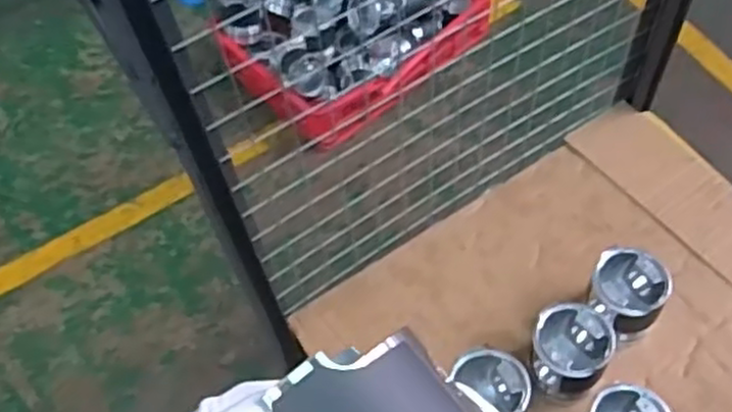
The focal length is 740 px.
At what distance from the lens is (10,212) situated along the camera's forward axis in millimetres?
1868

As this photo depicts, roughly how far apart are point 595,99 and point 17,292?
1328 millimetres

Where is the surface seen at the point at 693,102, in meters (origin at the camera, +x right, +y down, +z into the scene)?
(0.853, -0.265, 1.884)

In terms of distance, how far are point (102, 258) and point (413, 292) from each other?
3.336ft

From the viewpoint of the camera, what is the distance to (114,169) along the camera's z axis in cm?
197.1

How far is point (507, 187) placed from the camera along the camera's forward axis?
1137mm

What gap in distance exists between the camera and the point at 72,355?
1.647m

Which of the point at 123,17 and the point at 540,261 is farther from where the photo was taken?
the point at 540,261

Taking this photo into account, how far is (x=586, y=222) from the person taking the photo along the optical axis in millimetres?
1081

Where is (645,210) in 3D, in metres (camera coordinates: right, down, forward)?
(0.422, 0.008, 1.083)

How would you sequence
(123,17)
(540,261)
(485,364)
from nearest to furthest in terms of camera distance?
(123,17) → (485,364) → (540,261)

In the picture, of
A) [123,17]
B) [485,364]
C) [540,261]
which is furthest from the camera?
[540,261]

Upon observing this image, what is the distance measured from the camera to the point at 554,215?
1.099m

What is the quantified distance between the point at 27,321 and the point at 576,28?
52.54 inches

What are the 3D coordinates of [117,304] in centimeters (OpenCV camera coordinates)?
(-54.1, 22.7, 171.3)

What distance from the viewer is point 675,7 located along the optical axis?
1.050 metres

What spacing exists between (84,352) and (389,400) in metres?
1.501

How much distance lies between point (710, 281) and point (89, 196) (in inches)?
58.23

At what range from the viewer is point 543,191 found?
1131mm

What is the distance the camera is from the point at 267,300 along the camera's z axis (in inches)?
36.04

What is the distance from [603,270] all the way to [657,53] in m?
0.392

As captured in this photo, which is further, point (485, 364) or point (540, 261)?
point (540, 261)
